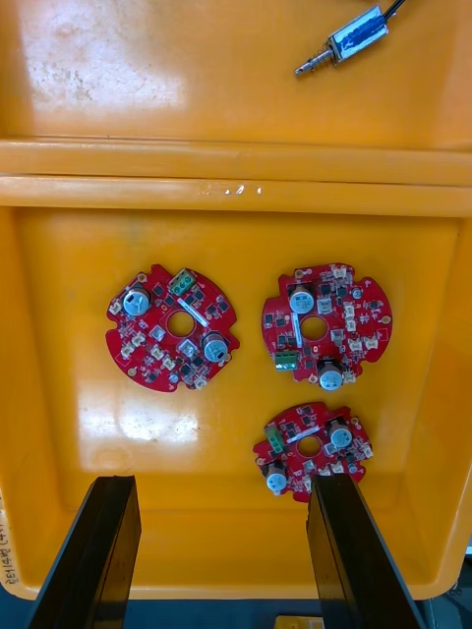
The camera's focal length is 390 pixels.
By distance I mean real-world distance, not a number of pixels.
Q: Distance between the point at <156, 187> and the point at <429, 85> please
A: 180 mm
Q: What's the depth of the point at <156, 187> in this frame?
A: 189 mm
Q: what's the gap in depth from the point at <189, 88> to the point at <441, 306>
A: 50 mm
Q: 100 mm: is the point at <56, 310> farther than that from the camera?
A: yes
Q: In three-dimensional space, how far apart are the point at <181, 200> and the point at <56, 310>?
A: 144 mm
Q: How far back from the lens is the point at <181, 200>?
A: 191 mm
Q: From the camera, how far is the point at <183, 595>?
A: 290 mm
